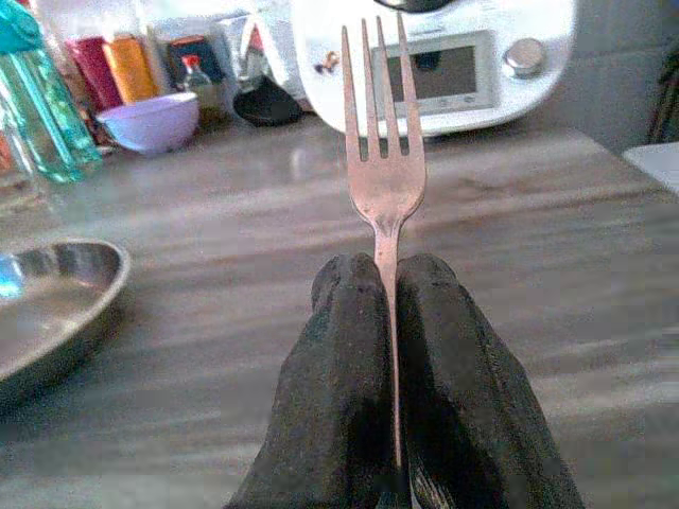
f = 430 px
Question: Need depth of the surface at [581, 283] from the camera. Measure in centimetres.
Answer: 21.0 cm

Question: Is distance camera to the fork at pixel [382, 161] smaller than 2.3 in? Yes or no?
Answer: no

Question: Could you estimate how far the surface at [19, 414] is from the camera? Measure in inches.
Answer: 7.5 in

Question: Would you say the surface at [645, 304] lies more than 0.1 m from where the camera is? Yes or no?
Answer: yes

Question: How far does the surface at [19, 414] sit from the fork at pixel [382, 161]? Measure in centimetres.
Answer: 19.6 cm

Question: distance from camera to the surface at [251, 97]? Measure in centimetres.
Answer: 64.0 cm

